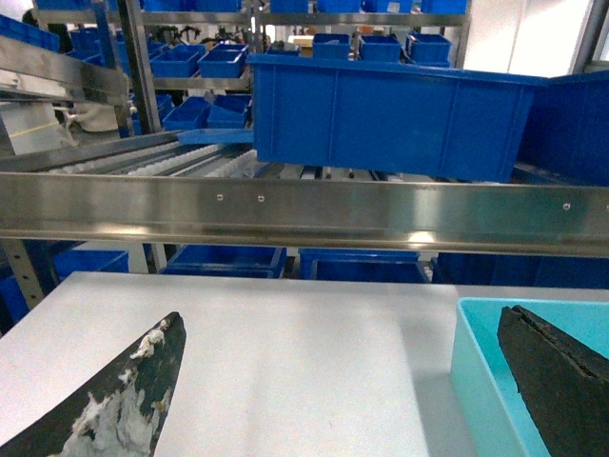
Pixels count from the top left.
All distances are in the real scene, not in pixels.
A straight line from the point at (117, 360) to the point at (68, 407) would be 1.3 cm long.
The photo places the point at (444, 355) at a depth of 47.4 cm.
The point at (117, 360) is at a depth of 7.8 cm.
The range from the camera to the point at (68, 407) is 6.7 cm.
The point at (283, 433) has a depth from the camera of 38.1 cm.
The point at (36, 161) sits deeper in the scene than the point at (366, 293), by 12.6 cm.
